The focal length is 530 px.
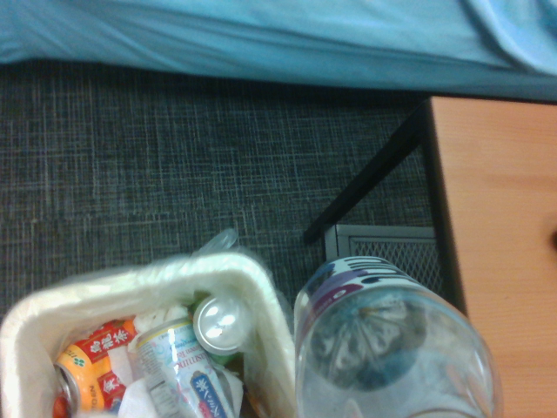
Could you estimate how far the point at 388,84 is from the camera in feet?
2.914

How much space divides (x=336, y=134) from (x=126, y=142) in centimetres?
39.0

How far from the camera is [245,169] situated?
964 mm

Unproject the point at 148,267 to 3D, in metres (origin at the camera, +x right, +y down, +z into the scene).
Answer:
(-0.119, 0.058, 0.482)

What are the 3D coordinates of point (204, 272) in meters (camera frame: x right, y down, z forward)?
(-0.069, 0.063, 0.490)

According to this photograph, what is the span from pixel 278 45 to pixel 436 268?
0.418m

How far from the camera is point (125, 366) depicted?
0.555 meters

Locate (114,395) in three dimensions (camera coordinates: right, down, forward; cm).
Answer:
(-16.8, 19.6, 54.3)

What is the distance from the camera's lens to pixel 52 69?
95.9 centimetres

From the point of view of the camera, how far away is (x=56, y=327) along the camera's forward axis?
48.8 centimetres

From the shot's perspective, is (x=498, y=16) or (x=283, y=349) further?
(x=498, y=16)

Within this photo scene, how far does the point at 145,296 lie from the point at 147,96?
22.65 inches

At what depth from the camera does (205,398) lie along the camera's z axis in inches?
20.13

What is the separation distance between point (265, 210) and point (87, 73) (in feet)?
1.341

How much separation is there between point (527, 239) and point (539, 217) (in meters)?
0.026

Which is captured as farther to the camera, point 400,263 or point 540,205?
point 400,263

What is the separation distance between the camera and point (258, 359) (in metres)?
0.522

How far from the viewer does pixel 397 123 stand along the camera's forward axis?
1052 mm

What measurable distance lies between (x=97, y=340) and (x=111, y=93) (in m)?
0.544

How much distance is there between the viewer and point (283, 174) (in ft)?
3.192

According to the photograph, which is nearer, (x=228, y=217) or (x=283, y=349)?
(x=283, y=349)
